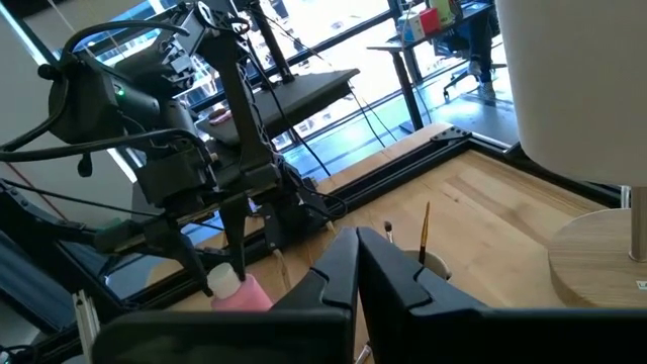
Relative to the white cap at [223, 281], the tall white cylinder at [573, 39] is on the right in the image.
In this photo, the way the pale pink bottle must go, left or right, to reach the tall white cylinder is right.
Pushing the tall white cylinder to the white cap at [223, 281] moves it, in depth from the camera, farther
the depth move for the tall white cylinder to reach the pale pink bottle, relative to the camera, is farther
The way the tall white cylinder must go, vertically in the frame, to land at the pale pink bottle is down.
